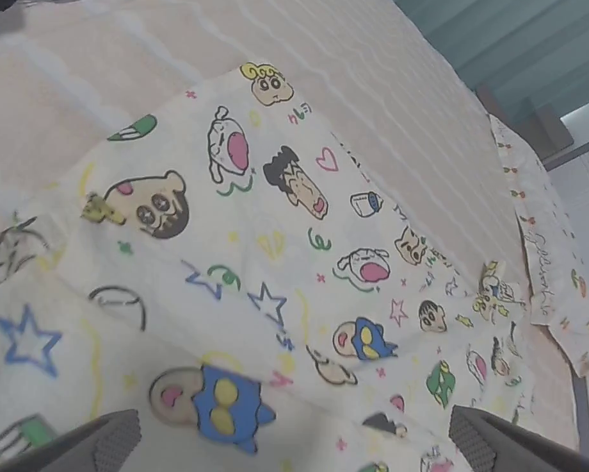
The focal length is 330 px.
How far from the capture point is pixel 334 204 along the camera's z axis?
0.895 ft

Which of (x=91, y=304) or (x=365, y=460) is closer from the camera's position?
(x=91, y=304)

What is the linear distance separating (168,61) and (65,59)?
0.244 feet

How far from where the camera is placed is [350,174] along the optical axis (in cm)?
29.6

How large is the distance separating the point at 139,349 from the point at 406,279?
0.23 meters

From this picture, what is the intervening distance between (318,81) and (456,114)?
1.878 ft

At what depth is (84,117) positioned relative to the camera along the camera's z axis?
0.544 feet

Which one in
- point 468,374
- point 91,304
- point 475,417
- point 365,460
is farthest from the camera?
point 468,374

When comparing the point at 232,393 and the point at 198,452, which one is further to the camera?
the point at 232,393

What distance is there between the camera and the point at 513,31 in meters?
1.14

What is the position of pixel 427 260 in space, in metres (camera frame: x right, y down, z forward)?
(0.138, 0.024, 0.329)

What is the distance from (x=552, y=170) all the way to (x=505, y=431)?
60.51 inches

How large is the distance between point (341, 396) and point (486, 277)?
1.145 ft

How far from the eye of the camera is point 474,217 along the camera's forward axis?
0.51 meters

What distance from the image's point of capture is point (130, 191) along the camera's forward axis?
0.546 feet

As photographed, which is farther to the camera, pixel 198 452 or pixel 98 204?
pixel 98 204

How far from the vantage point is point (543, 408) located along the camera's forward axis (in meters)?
0.45

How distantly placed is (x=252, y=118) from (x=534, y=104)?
174.3 cm

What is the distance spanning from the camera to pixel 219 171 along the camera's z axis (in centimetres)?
21.0

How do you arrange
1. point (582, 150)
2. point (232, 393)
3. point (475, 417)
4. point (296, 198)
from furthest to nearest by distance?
point (582, 150)
point (296, 198)
point (232, 393)
point (475, 417)

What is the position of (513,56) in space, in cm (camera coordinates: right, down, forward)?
(98.3, -81.8, 123.1)

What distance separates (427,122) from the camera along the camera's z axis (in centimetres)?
55.4

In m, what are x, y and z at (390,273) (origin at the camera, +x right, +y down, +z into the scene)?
(0.083, 0.032, 0.280)
